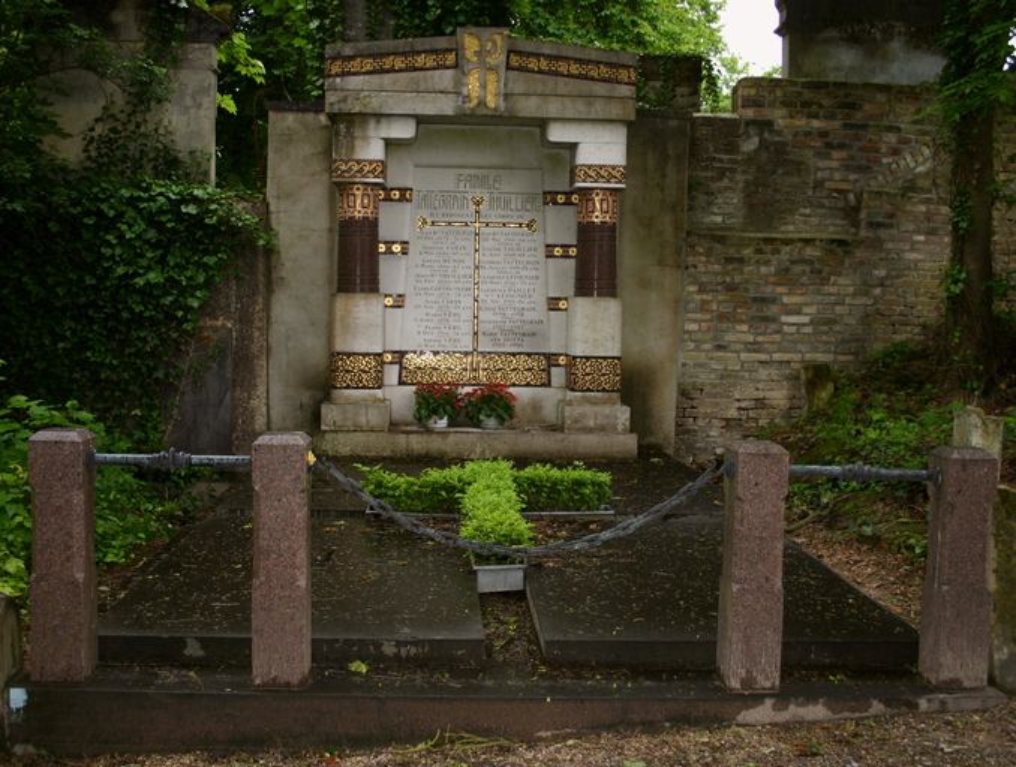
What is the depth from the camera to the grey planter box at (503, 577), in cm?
571.9
